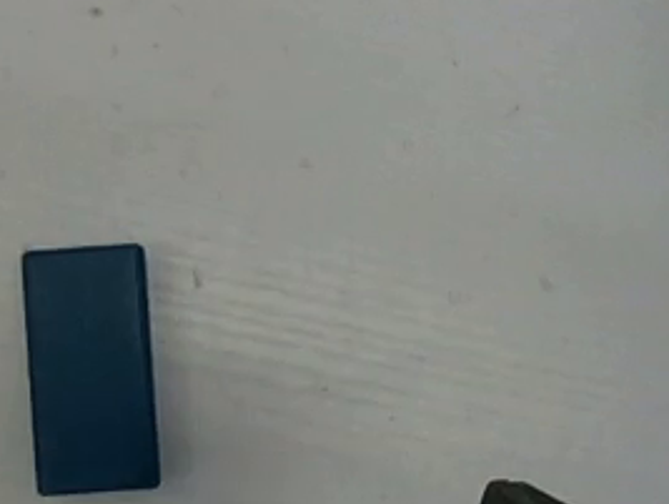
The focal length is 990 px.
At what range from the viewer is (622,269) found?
0.27 m

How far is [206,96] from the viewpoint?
266 mm

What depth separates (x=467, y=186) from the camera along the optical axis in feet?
0.89

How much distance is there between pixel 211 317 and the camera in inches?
10.14

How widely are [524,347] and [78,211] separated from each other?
4.83 inches

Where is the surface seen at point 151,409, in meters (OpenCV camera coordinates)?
(-0.046, 0.039, 0.240)

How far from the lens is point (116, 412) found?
0.780ft

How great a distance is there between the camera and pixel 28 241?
25.4cm

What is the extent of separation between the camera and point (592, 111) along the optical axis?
0.28 meters

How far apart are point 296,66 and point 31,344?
0.10 metres

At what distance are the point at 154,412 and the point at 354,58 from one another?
10.8 cm

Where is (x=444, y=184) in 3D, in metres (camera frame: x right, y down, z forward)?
(0.028, -0.017, 0.271)

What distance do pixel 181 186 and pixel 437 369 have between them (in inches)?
3.26

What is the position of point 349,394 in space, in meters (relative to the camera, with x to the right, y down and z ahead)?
(0.004, 0.038, 0.259)

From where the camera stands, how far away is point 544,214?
27.3 cm

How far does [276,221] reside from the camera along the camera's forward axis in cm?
26.4

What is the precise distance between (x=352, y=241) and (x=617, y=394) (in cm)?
8.1

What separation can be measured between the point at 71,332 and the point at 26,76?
72 mm
